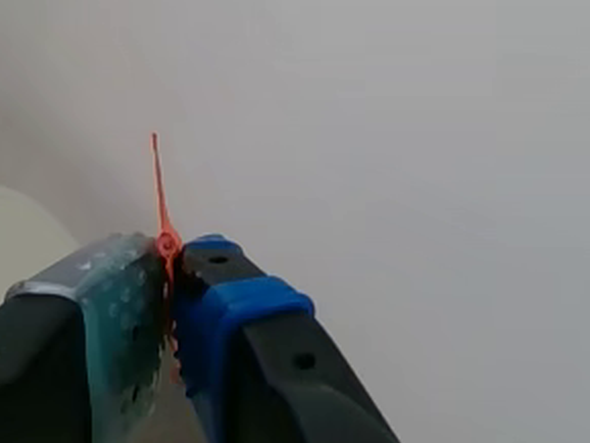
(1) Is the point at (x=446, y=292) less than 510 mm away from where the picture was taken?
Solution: No
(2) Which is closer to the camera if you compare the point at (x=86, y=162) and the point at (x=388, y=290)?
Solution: That would be the point at (x=388, y=290).
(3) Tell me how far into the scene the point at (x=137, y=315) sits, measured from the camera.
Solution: The point at (x=137, y=315) sits about 120 mm away.
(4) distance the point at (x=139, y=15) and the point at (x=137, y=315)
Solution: approx 714 mm
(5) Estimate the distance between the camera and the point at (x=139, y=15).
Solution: 787 mm.
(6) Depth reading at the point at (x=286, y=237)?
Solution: I'd estimate 730 mm.
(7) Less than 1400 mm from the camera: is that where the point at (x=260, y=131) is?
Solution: Yes
